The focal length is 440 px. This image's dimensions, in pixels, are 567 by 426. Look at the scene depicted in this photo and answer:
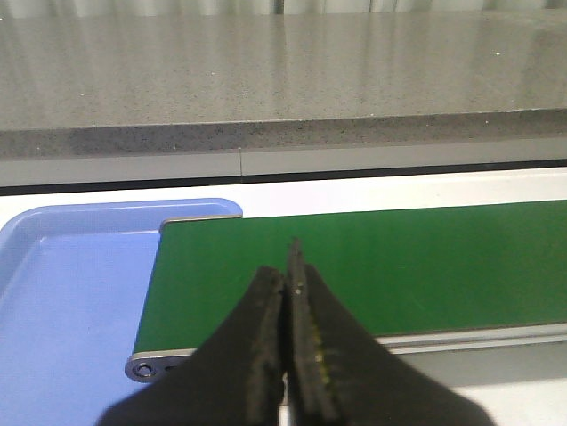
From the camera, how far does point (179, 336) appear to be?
32.1 centimetres

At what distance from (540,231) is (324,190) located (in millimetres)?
268

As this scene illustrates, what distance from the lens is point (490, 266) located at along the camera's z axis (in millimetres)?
376

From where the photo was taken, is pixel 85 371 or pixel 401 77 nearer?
pixel 85 371

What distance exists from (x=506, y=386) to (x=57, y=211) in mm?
485

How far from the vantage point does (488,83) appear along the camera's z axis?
0.649m

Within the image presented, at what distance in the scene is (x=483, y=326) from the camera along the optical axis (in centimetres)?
32.7

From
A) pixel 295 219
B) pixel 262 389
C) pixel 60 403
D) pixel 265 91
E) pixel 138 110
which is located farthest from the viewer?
pixel 265 91

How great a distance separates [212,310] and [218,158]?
29.7 centimetres

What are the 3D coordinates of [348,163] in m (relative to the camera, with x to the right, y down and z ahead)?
(0.092, -0.070, 0.616)

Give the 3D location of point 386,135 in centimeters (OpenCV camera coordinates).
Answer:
(14.0, -10.5, 58.9)

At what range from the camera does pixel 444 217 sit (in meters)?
0.433

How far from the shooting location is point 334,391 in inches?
2.48

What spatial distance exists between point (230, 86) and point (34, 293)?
38.9 centimetres

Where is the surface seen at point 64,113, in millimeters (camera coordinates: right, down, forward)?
(-291, -132, 580)

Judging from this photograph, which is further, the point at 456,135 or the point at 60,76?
the point at 60,76

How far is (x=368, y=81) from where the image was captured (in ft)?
2.213

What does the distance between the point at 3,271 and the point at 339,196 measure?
394 mm

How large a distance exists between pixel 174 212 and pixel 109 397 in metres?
0.222

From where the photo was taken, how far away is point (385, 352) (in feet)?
0.239

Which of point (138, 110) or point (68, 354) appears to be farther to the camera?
point (138, 110)

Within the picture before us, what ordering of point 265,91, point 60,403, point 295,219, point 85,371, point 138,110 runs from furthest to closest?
point 265,91
point 138,110
point 295,219
point 85,371
point 60,403

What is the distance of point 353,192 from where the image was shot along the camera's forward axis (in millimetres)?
597
